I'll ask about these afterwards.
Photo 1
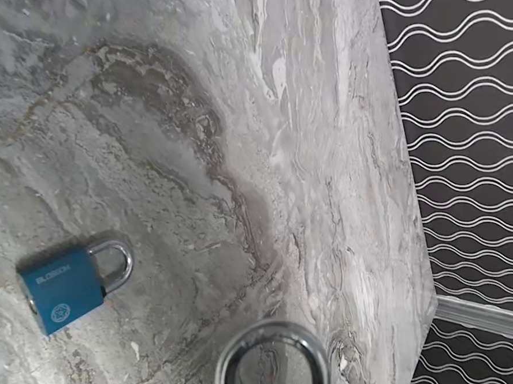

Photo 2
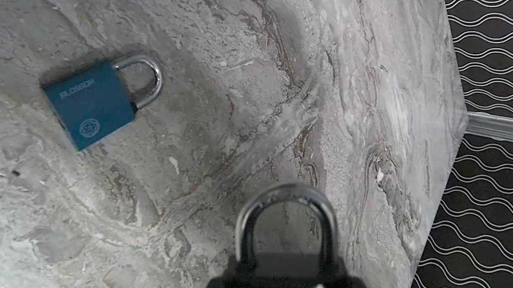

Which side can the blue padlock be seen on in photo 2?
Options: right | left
left

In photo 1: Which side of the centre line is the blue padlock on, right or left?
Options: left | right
left

